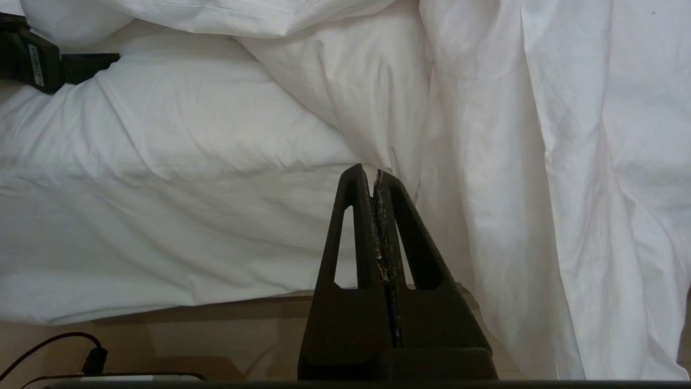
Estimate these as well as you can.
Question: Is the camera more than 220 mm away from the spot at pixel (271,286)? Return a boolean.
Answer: true

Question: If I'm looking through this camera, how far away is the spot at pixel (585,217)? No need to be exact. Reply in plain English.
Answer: It's roughly 176 mm from the lens.

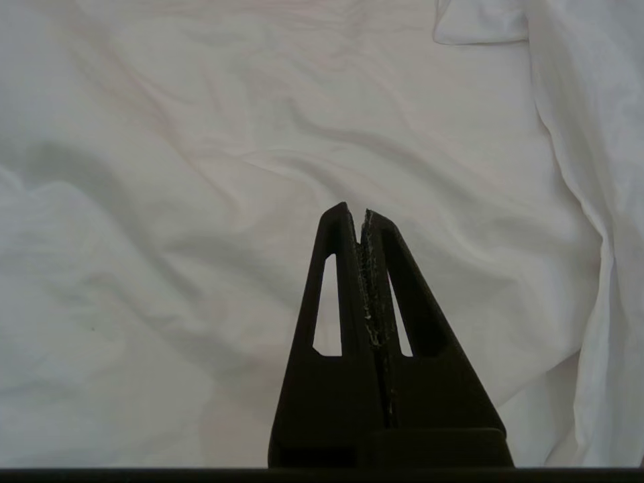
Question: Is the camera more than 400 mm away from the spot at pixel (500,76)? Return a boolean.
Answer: false

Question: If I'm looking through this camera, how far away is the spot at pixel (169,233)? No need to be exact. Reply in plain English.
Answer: It's roughly 325 mm from the lens.

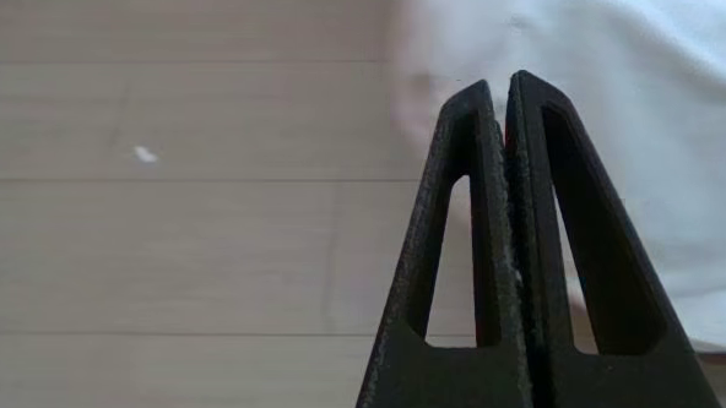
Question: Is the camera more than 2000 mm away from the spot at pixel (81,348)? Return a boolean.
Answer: false

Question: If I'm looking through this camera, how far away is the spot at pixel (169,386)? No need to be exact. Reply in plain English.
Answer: It's roughly 819 mm from the lens.

